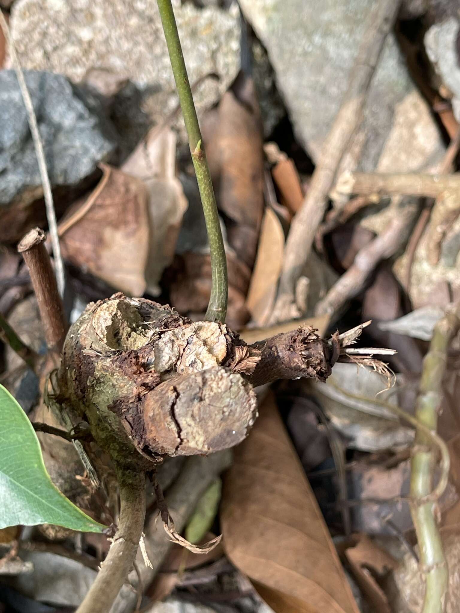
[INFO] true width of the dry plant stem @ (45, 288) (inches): 0.2
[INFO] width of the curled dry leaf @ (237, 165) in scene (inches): 0.8
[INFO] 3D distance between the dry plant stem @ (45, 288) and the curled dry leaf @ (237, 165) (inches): 4.8
